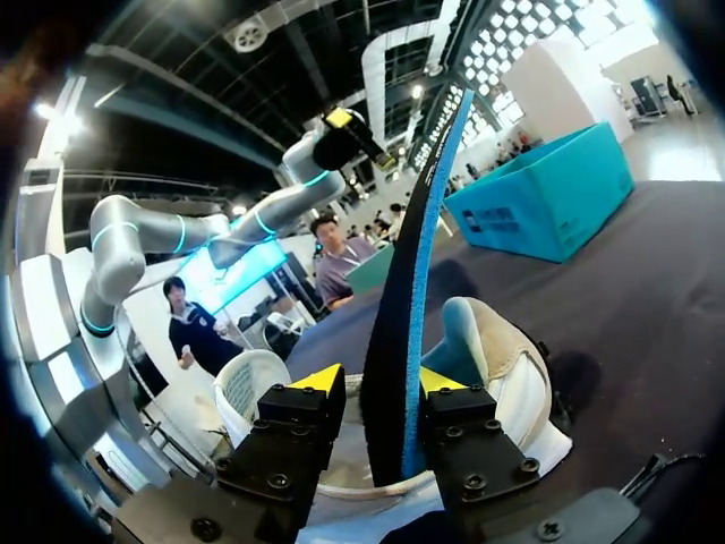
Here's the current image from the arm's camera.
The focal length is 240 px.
Is pixel (216, 308) further back in the scene than pixel (426, 419)? -> yes
Depth reading at pixel (296, 334)? No need to be exact. -> about 336 cm
From the camera's point of view, is pixel (446, 85) or pixel (427, 297) farther away? -> pixel (446, 85)
